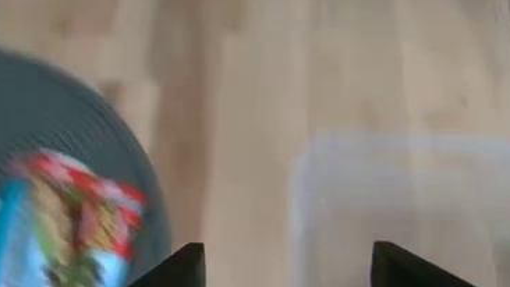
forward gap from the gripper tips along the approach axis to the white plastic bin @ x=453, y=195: 6.8 inches
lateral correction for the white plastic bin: right
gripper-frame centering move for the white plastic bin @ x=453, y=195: right by 4.8 inches, then down by 2.2 inches
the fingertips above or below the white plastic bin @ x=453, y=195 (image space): below
